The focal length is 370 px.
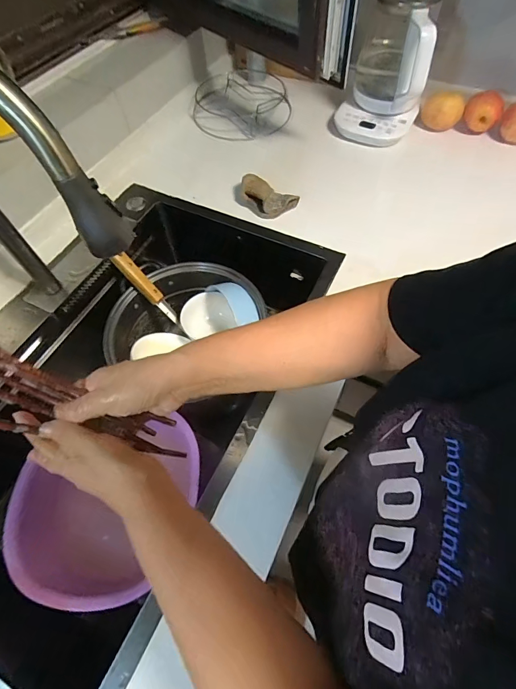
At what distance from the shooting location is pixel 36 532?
0.526m

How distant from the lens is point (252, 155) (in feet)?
2.485

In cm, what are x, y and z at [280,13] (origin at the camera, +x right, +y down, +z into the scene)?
(5.4, -77.4, 79.5)

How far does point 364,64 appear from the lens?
0.773 metres

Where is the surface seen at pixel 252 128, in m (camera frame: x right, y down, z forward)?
(-0.011, -0.483, 0.780)

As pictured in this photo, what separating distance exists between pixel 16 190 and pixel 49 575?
58.1cm

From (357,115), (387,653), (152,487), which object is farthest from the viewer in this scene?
(357,115)

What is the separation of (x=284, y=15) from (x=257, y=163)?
0.380 meters

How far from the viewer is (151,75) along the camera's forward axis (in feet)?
2.407

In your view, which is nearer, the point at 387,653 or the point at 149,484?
the point at 387,653

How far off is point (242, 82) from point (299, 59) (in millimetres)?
340

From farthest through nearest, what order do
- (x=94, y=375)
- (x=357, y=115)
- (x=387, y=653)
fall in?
(x=357, y=115) > (x=94, y=375) > (x=387, y=653)

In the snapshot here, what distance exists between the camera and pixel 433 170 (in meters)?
0.799

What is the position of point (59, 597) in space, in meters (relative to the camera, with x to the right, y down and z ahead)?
(-0.251, 0.317, 0.504)

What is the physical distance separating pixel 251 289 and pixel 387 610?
51.4cm

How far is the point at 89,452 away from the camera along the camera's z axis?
315 millimetres

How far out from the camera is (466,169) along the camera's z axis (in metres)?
0.797

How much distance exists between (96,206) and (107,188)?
46.9cm

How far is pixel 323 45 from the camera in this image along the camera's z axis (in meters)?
0.556

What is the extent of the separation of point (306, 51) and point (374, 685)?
770 mm

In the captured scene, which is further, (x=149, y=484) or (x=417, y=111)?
(x=417, y=111)

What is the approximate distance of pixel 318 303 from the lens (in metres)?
0.334

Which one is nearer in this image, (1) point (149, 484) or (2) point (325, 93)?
(1) point (149, 484)
